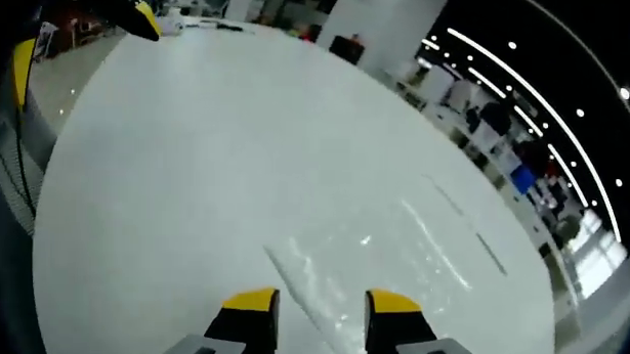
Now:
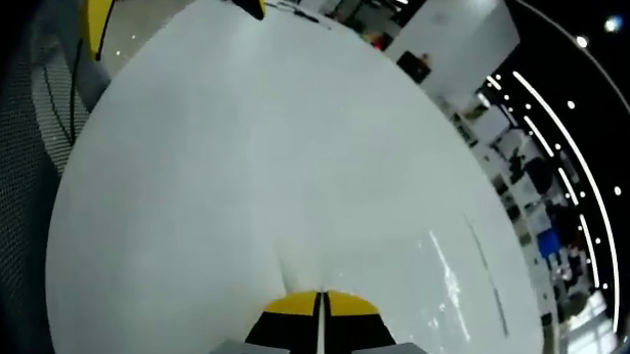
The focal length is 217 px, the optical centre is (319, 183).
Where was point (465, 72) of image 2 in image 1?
[399, 41]
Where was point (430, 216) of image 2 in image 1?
[390, 181]
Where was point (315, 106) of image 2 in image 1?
[251, 110]
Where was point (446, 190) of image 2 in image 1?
[400, 155]
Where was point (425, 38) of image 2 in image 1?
[353, 19]
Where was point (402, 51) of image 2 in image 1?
[332, 37]
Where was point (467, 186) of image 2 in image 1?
[423, 146]
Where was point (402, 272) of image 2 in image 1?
[373, 239]
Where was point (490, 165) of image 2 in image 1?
[444, 122]
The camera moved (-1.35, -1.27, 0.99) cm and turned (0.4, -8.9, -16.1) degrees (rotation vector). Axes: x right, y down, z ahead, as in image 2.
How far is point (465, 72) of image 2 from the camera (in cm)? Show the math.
Match in image 1: (399, 41)
Lens distortion: too large to triangulate
Depth by eye ≈ 184.1 cm
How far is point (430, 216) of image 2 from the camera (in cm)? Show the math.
Match in image 1: (390, 181)
Lens distortion: too large to triangulate
Depth by eye ≈ 28.5 cm
